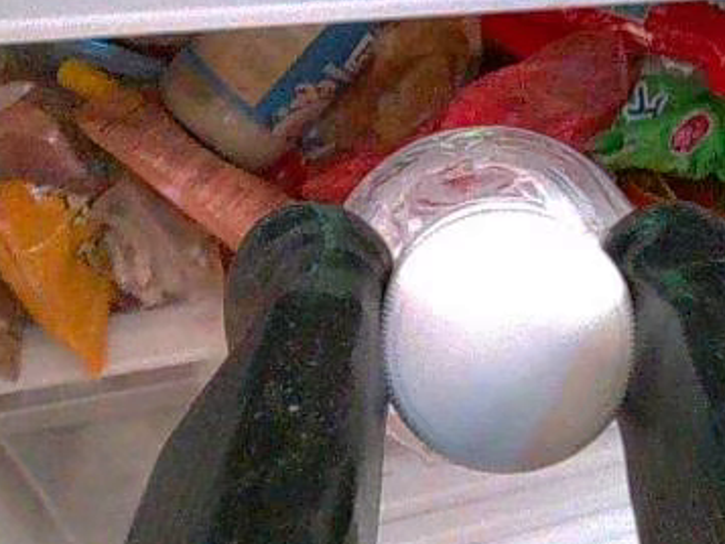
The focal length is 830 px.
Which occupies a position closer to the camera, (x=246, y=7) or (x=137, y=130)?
(x=246, y=7)

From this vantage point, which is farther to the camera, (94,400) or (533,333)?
(94,400)

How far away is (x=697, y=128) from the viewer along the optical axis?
0.420 meters

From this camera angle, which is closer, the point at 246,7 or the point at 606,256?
the point at 606,256

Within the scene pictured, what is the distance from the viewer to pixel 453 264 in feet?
0.289

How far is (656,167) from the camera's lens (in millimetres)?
422

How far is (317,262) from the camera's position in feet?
0.281

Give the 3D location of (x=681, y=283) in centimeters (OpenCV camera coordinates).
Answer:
(3.1, 0.1, 7.8)

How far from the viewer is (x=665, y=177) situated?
44.9 cm

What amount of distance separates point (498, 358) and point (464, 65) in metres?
0.371

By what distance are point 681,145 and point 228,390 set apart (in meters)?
0.403

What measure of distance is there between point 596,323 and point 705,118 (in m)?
0.379

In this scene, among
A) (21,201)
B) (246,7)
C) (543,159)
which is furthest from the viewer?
(21,201)

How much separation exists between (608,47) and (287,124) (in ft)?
0.567

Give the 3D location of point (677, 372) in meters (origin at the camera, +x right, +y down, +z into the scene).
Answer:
(0.028, 0.009, 0.072)

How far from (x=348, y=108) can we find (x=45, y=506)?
0.320 metres

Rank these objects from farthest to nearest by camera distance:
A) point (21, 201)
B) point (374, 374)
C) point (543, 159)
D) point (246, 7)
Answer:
1. point (21, 201)
2. point (246, 7)
3. point (543, 159)
4. point (374, 374)

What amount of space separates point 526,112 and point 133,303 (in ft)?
0.730

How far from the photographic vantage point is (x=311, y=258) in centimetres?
8.6

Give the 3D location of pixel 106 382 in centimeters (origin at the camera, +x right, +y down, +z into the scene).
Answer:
(-12.9, 5.6, 44.0)

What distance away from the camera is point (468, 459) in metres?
0.088

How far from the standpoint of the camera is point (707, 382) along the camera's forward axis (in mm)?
65

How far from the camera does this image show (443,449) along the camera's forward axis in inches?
3.49
